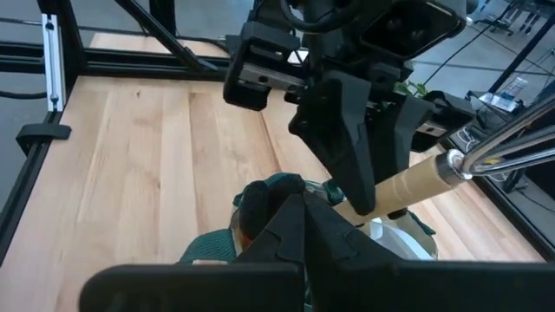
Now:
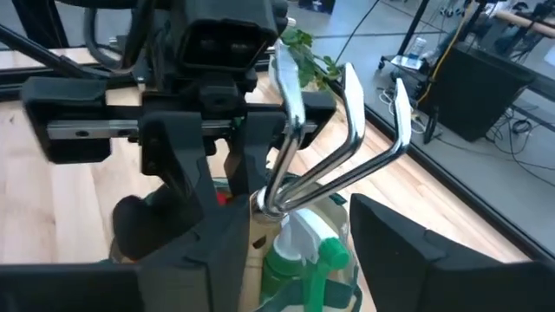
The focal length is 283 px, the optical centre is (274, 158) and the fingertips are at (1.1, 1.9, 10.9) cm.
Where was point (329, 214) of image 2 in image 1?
[416, 240]
